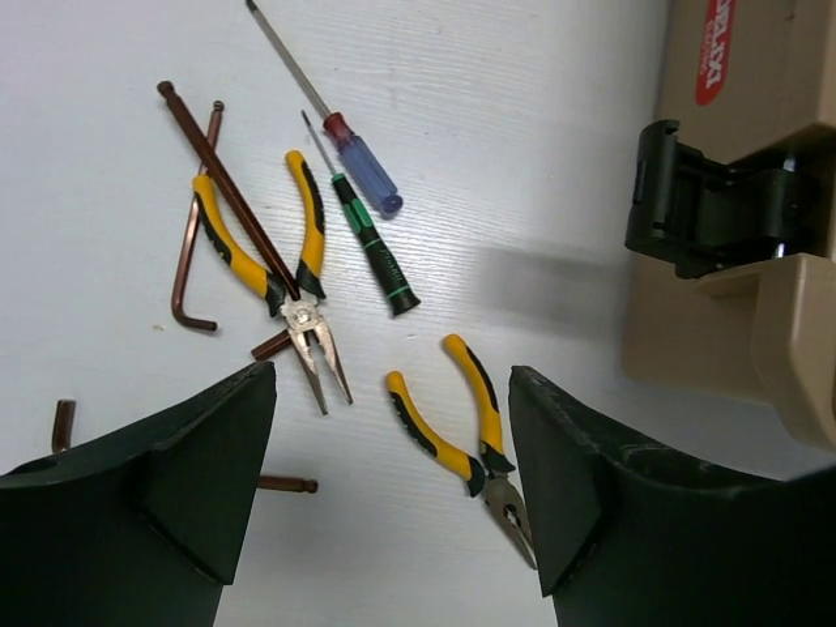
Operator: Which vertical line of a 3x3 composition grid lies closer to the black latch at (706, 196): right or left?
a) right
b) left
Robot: a
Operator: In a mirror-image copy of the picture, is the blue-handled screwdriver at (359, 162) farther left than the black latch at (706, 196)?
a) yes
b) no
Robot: b
